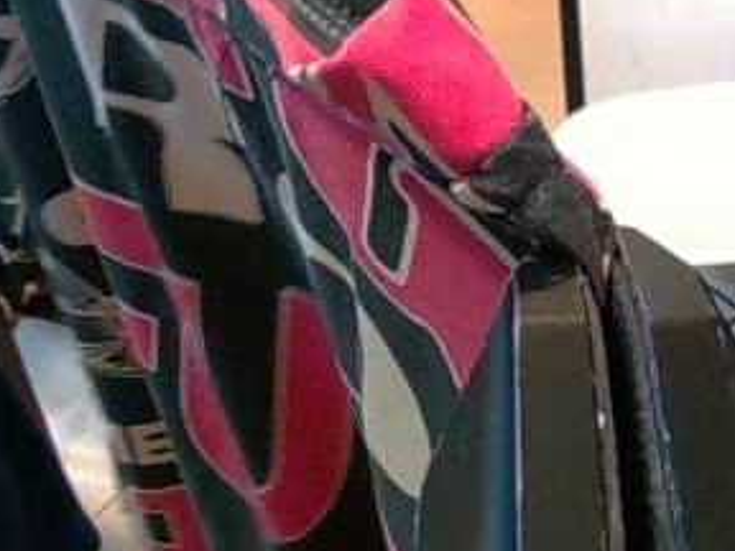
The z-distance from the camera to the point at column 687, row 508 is 2.8 in.
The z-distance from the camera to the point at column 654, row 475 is 2.9 in.
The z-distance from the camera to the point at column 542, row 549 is 2.8 in.
